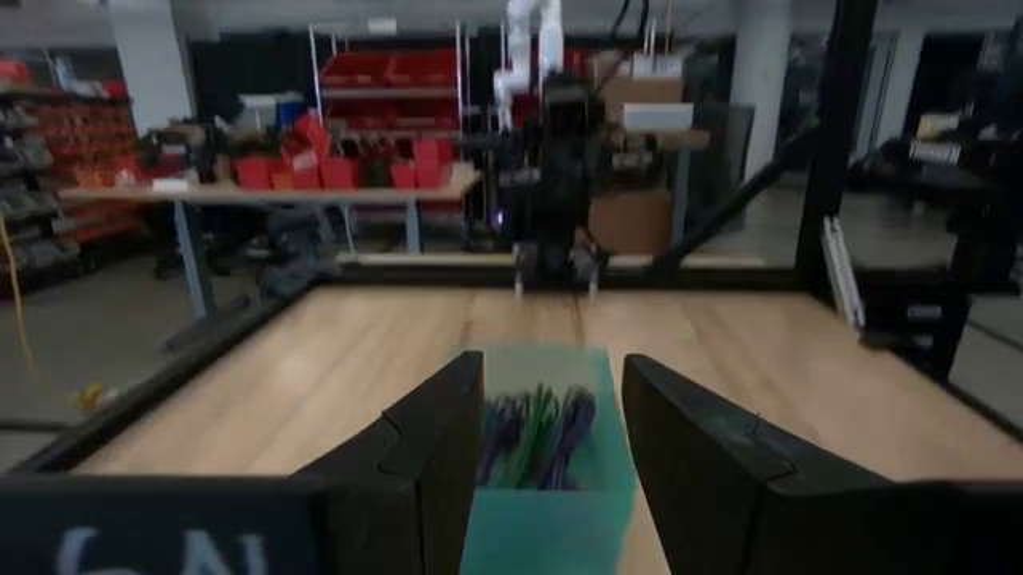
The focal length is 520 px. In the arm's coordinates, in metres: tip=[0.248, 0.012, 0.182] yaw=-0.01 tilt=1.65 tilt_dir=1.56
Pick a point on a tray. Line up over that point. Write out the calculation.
Tray: pixel (544, 519)
Where the gripper would land: below the image
Gap right in the image ≈ 0.005 m
Gap up in the image ≈ 0.123 m
Image right, in the arm's axes = (cos(yaw), sin(yaw)) = (cos(-0.01), sin(-0.01)) = (1.000, -0.010)
Image up, in the arm's axes = (-sin(yaw), cos(yaw)) = (0.010, 1.000)
Move = gap right × image right + gap up × image up = 0.005 × (1.000, -0.010) + 0.123 × (0.010, 1.000) = (0.006, 0.123) m
New position = tip + move = (0.248, 0.012) + (0.006, 0.123) = (0.254, 0.135) m
Length of the move = √(0.006² + 0.123²) = 0.123 m
Lined up before moving (within 0.02 m)? 0.123 ≥ 0.02, so no
